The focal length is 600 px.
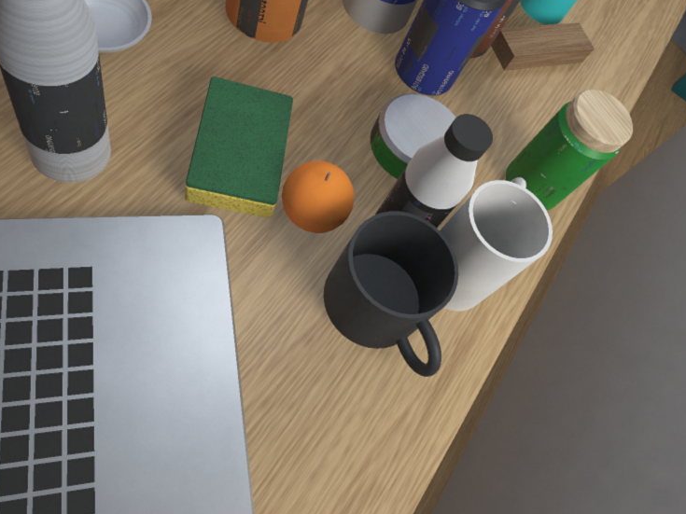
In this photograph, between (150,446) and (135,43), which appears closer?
(150,446)

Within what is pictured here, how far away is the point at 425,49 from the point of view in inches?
22.34

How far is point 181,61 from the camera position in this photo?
55.3 cm

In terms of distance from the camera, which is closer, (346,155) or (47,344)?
(47,344)

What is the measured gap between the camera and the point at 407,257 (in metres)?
0.50

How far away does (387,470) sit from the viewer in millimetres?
448

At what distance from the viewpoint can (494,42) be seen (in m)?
0.67

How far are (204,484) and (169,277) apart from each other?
15.0cm

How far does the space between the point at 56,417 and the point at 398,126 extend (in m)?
0.36

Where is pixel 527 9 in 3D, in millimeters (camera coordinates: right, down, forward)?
(221, -295, 715)

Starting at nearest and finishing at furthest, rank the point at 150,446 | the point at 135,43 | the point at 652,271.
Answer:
1. the point at 150,446
2. the point at 135,43
3. the point at 652,271

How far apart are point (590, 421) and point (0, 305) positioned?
26.69 inches

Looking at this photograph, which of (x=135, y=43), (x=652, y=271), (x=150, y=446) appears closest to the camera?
(x=150, y=446)

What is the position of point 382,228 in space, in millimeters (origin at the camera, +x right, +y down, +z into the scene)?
(31, -23, 472)

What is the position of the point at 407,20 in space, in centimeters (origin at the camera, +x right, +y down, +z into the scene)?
(6.9, -25.3, 64.2)

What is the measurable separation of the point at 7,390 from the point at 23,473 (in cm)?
5.4

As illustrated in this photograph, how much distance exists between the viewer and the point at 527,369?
43.12 inches

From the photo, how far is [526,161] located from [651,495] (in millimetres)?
340

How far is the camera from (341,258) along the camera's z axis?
453 millimetres

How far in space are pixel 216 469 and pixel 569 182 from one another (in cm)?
38.2

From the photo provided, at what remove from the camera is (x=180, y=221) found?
0.47 metres

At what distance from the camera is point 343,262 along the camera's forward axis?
442mm
